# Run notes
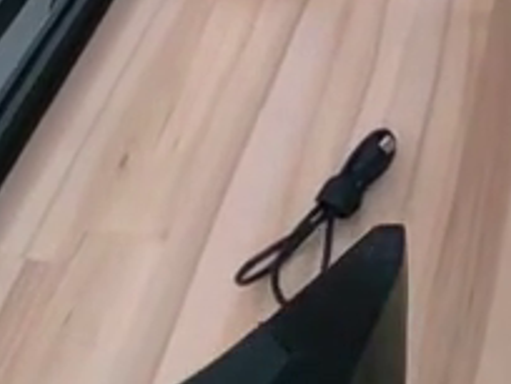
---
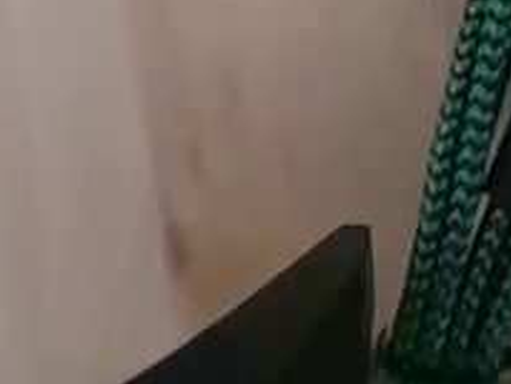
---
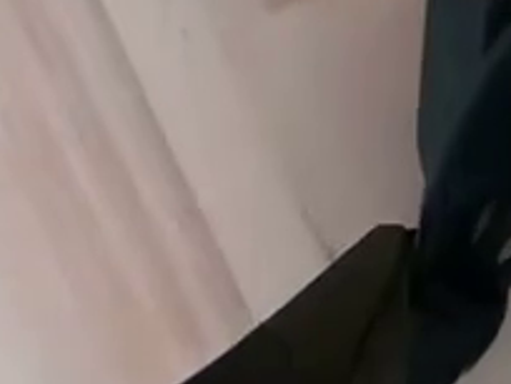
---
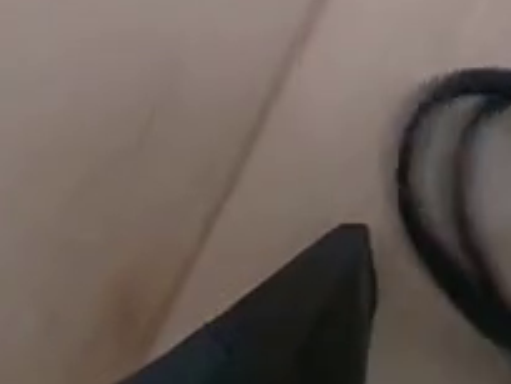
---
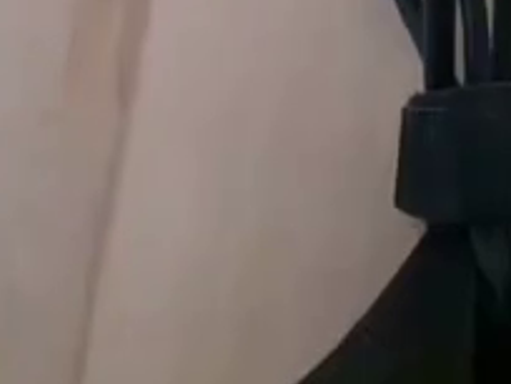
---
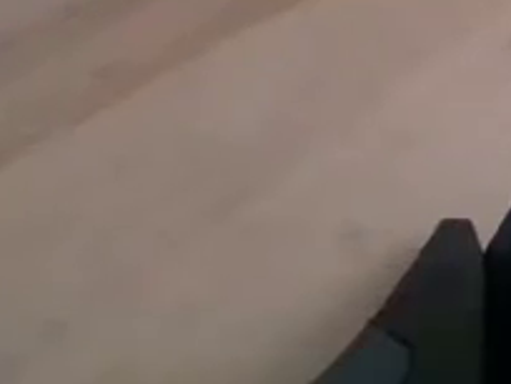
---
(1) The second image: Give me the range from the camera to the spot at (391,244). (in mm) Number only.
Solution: 124
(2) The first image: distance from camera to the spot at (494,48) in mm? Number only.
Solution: 435
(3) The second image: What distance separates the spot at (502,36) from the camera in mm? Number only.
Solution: 101
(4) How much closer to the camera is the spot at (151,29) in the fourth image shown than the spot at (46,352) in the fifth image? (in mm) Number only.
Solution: 23
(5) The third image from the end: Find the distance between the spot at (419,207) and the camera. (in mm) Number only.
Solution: 109
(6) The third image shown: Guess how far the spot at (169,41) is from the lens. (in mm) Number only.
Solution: 136
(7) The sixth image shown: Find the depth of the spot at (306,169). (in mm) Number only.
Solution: 108
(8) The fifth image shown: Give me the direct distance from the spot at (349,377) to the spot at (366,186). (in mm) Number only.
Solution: 53
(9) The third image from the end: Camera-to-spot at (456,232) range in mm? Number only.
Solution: 110
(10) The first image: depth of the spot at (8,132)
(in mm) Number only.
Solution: 486
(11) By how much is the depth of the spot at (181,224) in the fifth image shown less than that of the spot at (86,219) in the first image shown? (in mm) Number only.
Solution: 325
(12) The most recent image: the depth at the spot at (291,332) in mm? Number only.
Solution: 101
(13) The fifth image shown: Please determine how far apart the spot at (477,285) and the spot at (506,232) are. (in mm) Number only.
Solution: 12
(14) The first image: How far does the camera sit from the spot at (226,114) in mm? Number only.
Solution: 465
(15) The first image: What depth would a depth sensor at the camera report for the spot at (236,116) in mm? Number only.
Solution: 461
